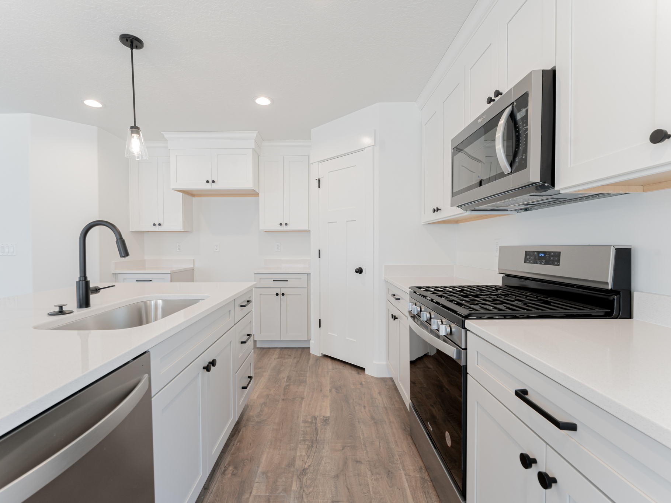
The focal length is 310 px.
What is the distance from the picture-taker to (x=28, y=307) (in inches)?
49.0

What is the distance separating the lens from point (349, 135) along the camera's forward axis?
2.99m

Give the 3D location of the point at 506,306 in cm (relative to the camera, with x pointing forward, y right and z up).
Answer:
(125, 67, -22)

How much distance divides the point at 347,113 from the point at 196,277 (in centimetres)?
282

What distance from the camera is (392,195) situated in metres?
2.76

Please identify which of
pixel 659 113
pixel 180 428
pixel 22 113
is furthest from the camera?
pixel 22 113

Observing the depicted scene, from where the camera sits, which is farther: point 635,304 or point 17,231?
point 17,231

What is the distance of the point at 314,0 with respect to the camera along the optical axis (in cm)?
162

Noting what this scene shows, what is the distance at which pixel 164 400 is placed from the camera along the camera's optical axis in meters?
0.99

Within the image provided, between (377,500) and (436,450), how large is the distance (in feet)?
1.17

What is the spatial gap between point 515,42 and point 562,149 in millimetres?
620

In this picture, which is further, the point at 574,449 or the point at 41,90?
the point at 41,90

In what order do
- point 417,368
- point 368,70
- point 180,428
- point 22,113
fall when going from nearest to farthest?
point 180,428
point 417,368
point 368,70
point 22,113

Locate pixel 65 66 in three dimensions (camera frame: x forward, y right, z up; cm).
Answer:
(213, -196, 134)

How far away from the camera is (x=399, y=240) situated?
277cm

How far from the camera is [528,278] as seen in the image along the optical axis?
1652 mm

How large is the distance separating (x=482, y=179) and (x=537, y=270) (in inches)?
20.4

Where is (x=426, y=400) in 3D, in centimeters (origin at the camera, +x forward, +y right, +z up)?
(154, 44, -74)

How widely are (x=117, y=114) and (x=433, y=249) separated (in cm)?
328

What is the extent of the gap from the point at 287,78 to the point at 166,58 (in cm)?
84

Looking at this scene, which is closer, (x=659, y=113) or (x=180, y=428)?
(x=659, y=113)

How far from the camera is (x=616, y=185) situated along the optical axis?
1.04 metres

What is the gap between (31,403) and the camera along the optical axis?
0.49 m
